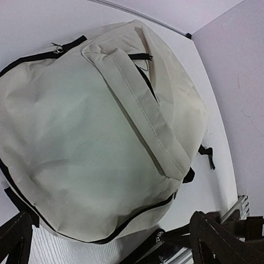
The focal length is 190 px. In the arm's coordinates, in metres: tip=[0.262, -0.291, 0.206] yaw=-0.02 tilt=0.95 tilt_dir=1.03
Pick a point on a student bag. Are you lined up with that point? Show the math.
Student bag: pixel (91, 126)
Going straight down, the gripper lands at: (52, 205)
Gap right in the image ≈ 0.035 m
Gap up in the image ≈ 0.092 m
Image right, in the arm's axes = (cos(yaw), sin(yaw)) = (cos(-0.02), sin(-0.02)) = (1.000, -0.020)
Image up, in the arm's axes = (-sin(yaw), cos(yaw)) = (0.020, 1.000)
Move = gap right × image right + gap up × image up = 0.035 × (1.000, -0.020) + 0.092 × (0.020, 1.000) = (0.037, 0.091) m
New position = tip + move = (0.262, -0.291) + (0.037, 0.091) = (0.299, -0.200) m
Length of the move = √(0.037² + 0.091²) = 0.098 m
Lined up (within 0.02 m)? 0.098 ≥ 0.02, so no
